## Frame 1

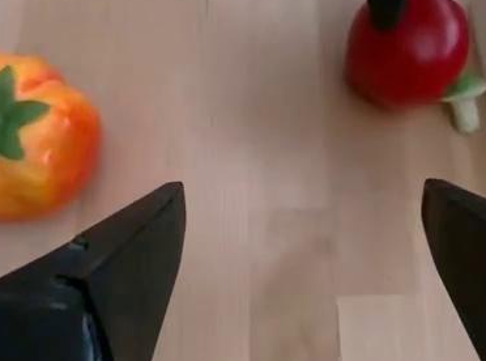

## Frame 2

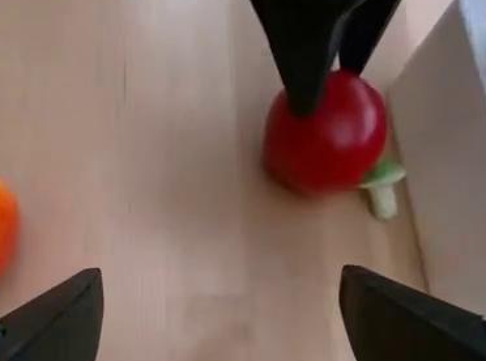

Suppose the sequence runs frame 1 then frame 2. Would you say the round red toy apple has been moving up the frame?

no

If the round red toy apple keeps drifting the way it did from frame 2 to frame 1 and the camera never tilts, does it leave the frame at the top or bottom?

top

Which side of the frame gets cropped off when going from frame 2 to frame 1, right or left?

right

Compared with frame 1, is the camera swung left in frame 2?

no

